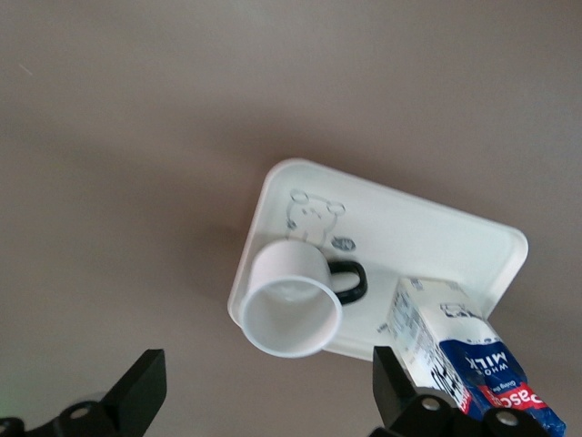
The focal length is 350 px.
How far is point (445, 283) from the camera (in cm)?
40.6
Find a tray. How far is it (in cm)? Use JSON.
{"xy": [398, 234], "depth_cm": 38.8}
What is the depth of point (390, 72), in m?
0.32
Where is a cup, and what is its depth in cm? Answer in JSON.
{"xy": [289, 305], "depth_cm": 40.8}
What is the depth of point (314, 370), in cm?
46.9
